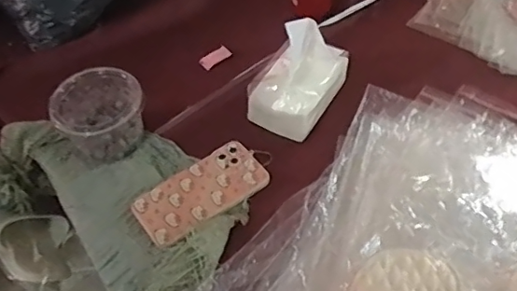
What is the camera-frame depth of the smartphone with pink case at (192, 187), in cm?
64.8
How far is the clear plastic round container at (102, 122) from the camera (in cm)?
69.3
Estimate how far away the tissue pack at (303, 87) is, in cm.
70.0
